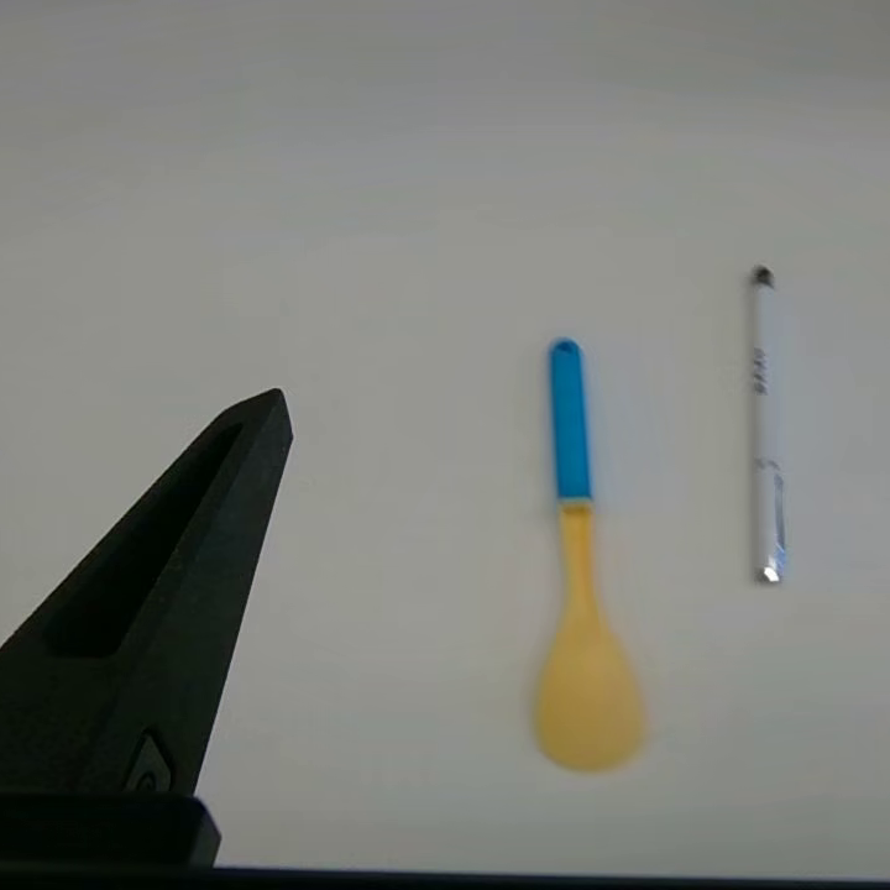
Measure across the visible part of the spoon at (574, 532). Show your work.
True size ≈ 19.9 cm
Endpoints: (558, 341), (594, 771)
Size in the image = √((594 - 558)² + (771 - 341)²) = 432 px
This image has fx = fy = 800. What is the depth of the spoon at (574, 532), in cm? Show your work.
Distance from the camera = focal length × true size / size in the image = 800 × 19.9 / 432 = 36.9 cm
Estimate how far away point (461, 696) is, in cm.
35.8
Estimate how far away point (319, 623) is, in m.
0.374
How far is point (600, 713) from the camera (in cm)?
34.8
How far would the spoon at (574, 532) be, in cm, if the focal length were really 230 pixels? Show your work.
Distance from the camera = focal length × true size / size in the image = 230 × 19.9 / 432 = 10.6 cm
